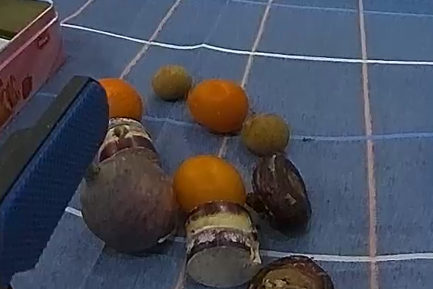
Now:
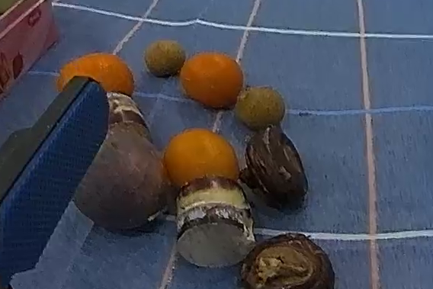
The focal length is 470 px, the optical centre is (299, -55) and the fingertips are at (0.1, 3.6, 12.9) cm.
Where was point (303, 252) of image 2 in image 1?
[307, 273]
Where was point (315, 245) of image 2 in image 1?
[318, 267]
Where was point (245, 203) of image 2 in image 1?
[251, 227]
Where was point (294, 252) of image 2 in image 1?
[298, 274]
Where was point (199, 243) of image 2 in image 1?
[207, 265]
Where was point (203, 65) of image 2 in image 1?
[210, 92]
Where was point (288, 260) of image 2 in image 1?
[293, 282]
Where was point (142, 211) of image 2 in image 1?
[153, 235]
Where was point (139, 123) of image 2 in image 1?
[149, 149]
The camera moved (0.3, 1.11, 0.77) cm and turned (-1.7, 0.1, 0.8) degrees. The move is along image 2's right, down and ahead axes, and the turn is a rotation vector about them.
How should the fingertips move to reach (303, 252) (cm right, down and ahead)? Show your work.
Match in image 1: (307, 273)
Lens distortion: too large to triangulate
Estimated depth ≈ 15.7 cm
Right of the camera ≈ 0.2 cm
Down from the camera ≈ 12.1 cm
From the fingertips = (right, down, depth) - fingertips = (0.2, 12.1, 15.7) - (0.1, 3.6, 12.9) = (0.1, 8.5, 2.8) cm
Between the fingers? no
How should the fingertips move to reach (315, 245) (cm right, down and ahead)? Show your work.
Match in image 1: (318, 267)
Lens distortion: too large to triangulate
Estimated depth ≈ 16.3 cm
Right of the camera ≈ 0.7 cm
Down from the camera ≈ 12.3 cm
From the fingertips = (right, down, depth) - fingertips = (0.7, 12.3, 16.3) - (0.1, 3.6, 12.9) = (0.6, 8.7, 3.4) cm
Between the fingers? no
